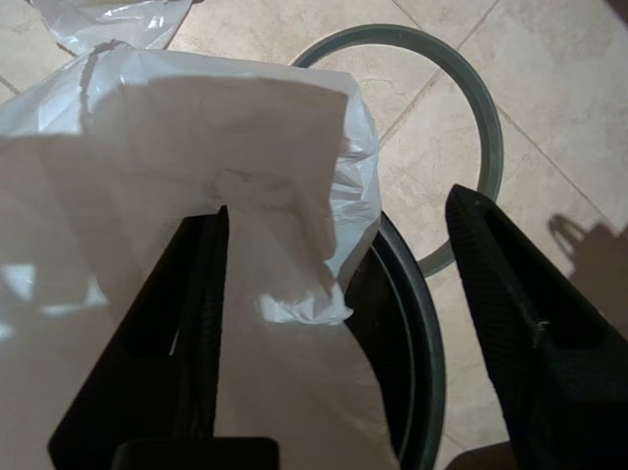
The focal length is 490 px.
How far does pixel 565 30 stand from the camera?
53.4 cm

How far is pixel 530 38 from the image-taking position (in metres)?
0.524

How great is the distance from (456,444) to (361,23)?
453 millimetres

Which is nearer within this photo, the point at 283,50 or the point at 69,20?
the point at 69,20

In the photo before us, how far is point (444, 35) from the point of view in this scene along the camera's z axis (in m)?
0.500

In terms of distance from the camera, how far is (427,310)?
0.233 m

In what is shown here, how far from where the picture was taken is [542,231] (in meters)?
0.551

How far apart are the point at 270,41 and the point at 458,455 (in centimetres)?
47.3

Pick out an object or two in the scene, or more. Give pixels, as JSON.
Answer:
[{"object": "new bag", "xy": [112, 198]}]

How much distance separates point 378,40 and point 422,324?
341mm

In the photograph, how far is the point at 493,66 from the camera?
1.695ft

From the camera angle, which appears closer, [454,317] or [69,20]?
[69,20]

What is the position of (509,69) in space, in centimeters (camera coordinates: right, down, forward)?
(20.2, -17.3, 52.2)

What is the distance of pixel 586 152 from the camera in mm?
554

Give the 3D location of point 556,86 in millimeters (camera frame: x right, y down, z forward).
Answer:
(258, -159, 538)

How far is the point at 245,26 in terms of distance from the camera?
0.447 meters

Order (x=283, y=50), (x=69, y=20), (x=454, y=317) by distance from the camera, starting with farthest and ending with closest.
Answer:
(x=454, y=317)
(x=283, y=50)
(x=69, y=20)

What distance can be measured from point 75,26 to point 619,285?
2.029 feet
